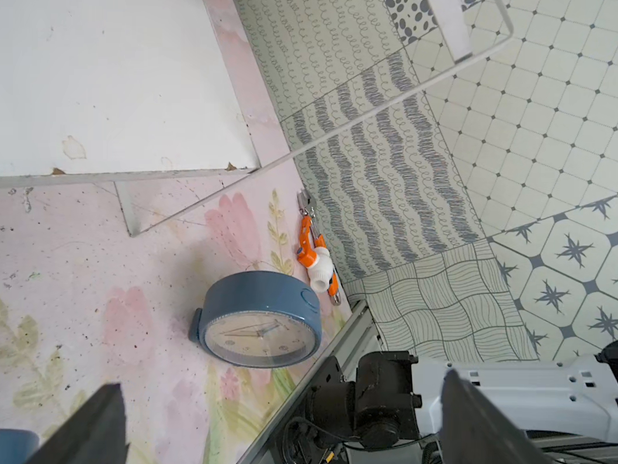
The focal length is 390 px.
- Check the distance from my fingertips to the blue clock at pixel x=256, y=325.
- Looks like 301 mm.
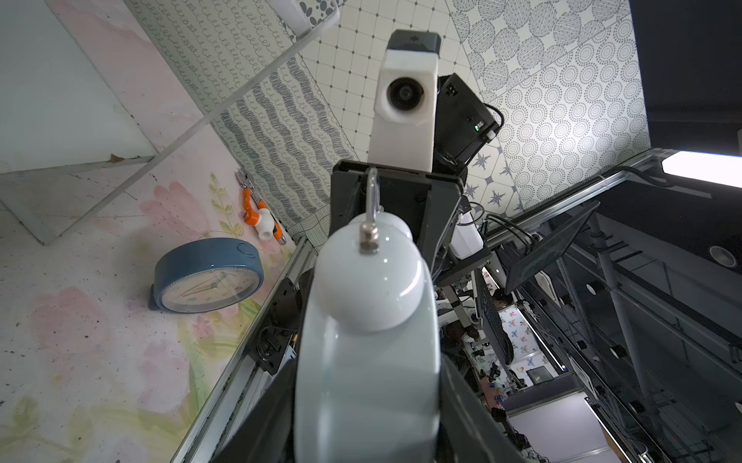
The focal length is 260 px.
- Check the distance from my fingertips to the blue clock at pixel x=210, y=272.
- Looks like 284 mm.
